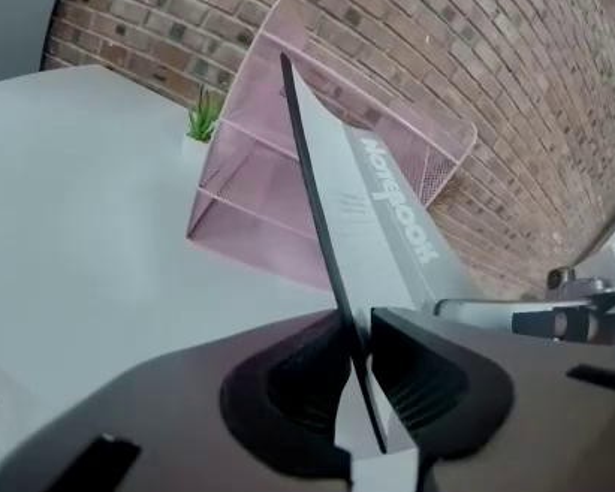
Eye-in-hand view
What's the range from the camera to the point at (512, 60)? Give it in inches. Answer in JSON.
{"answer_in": 14}
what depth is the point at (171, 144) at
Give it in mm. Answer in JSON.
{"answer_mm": 378}
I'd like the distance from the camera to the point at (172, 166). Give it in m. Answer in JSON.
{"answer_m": 0.34}
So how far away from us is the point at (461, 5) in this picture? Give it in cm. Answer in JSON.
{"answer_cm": 28}
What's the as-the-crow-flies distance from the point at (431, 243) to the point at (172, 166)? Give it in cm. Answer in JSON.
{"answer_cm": 39}
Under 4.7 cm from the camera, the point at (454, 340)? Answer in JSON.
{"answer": false}
